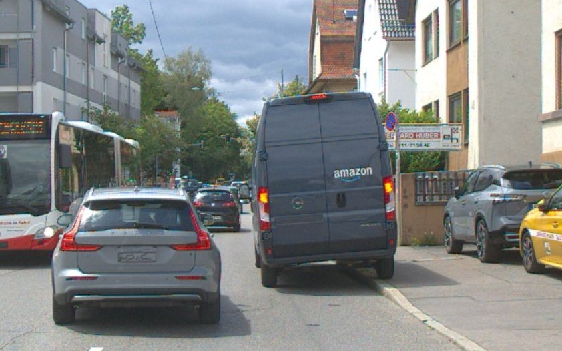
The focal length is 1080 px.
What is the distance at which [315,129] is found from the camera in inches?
626

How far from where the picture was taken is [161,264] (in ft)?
35.8

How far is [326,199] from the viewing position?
15779mm

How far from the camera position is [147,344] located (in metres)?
10.3

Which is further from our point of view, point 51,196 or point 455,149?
point 455,149

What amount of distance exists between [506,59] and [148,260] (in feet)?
67.7

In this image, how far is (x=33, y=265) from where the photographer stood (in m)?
20.9

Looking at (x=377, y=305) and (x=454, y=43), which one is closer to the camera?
(x=377, y=305)

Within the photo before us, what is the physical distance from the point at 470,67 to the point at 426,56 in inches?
288

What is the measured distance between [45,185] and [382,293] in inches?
346

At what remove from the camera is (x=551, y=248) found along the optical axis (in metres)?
15.8

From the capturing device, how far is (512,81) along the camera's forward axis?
29854 millimetres

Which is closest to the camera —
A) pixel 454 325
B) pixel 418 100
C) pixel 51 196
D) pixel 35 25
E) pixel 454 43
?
pixel 454 325

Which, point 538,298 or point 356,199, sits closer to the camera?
point 538,298

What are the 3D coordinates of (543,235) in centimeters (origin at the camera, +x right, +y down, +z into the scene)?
(380, 84, 1599)

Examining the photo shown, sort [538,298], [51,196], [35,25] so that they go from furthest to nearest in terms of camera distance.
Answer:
[35,25] → [51,196] → [538,298]

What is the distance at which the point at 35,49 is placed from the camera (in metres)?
60.6

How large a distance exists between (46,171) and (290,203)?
8543 millimetres

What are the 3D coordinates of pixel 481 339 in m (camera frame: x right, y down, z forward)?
(1.97, 1.53, 10.75)

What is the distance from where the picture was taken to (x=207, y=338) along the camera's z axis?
10921 millimetres

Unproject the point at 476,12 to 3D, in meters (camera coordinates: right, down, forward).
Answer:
(5.34, -4.26, 30.06)

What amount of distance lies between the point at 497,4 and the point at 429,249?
9.94m

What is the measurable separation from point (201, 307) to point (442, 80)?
2401 centimetres
